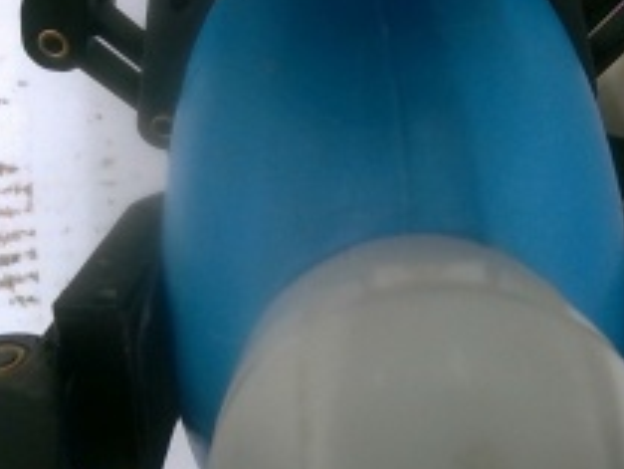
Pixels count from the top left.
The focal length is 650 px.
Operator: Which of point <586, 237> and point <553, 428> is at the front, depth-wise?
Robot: Out of point <586, 237> and point <553, 428>, closest to the camera is point <553, 428>.
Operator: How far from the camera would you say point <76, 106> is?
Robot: The camera is separated from point <76, 106> by 31.1 cm.
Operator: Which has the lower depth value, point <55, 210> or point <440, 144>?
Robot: In the comparison between point <55, 210> and point <440, 144>, the closer to the camera is point <440, 144>.
